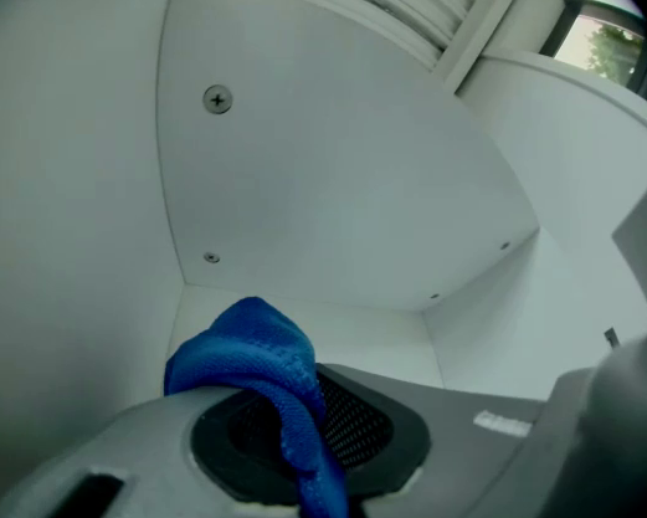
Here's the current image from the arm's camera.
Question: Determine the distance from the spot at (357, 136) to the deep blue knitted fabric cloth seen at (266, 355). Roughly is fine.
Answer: About 0.12 metres

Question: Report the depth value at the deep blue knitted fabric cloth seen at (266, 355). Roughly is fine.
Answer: About 0.07 metres

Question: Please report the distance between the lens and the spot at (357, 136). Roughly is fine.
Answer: About 0.10 metres

